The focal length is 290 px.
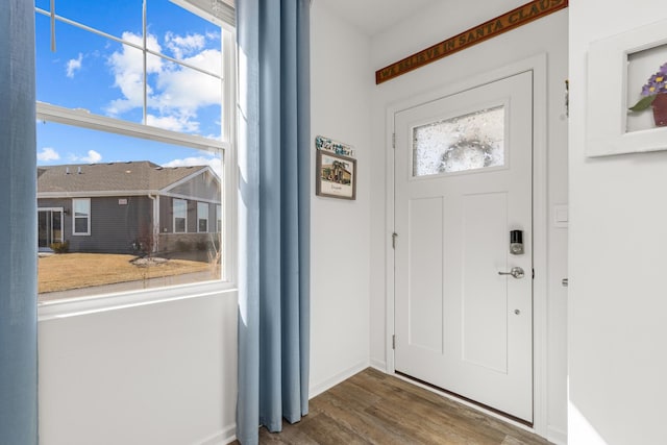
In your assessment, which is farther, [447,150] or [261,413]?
[447,150]

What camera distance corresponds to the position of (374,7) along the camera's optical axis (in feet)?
7.38

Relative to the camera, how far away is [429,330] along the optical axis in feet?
7.29

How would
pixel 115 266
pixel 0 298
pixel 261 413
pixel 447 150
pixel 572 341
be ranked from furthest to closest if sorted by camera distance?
pixel 447 150
pixel 261 413
pixel 115 266
pixel 572 341
pixel 0 298

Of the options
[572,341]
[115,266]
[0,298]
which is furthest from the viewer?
[115,266]

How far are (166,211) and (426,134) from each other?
1871 millimetres

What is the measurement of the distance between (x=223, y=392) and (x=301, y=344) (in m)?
0.51

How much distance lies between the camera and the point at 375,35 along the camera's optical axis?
2553 mm

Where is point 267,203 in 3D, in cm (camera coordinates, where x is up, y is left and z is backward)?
(11, 38, -170)

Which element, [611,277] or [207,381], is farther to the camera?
[207,381]

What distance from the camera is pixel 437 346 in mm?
2178

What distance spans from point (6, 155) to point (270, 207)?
3.36ft

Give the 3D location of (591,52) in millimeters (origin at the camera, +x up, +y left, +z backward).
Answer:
(643, -977, -1113)

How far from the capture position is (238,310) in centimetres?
169

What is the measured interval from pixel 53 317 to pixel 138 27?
1.36m

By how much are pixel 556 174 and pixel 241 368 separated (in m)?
2.09

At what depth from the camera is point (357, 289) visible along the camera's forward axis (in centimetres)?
250

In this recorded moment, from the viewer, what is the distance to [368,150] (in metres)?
2.59

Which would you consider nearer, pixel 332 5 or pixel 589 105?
pixel 589 105

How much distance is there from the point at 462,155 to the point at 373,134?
80 cm

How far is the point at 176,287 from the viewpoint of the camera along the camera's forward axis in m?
1.55

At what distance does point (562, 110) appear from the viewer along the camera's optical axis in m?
1.68

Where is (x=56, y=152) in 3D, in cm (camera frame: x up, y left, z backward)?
(29, 115, -122)
